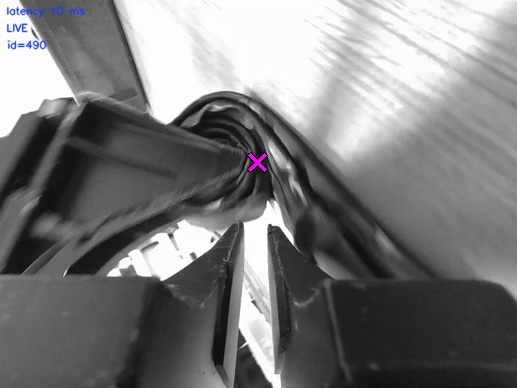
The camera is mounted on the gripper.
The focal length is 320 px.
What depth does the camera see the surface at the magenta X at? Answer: 6.1 inches
